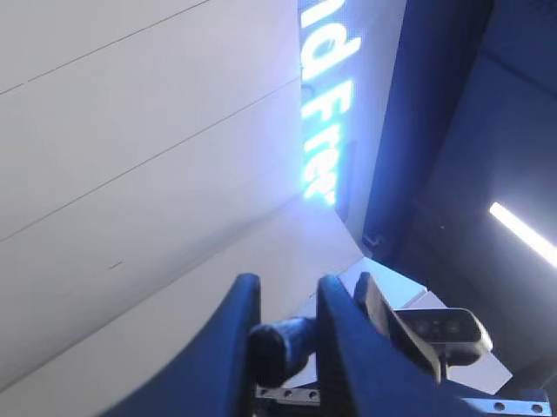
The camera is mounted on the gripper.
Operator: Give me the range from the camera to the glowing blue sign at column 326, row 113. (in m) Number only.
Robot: 1.492
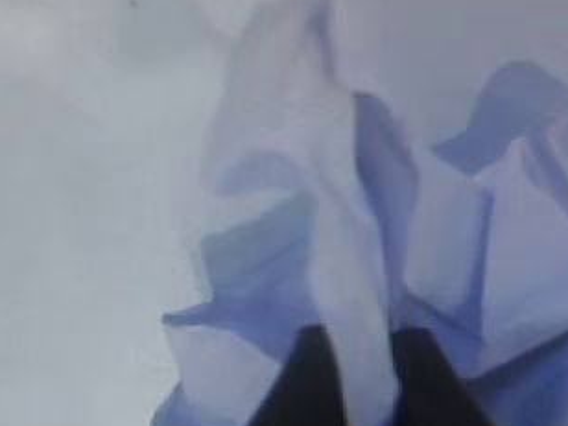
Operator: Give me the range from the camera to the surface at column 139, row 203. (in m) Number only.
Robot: 0.175
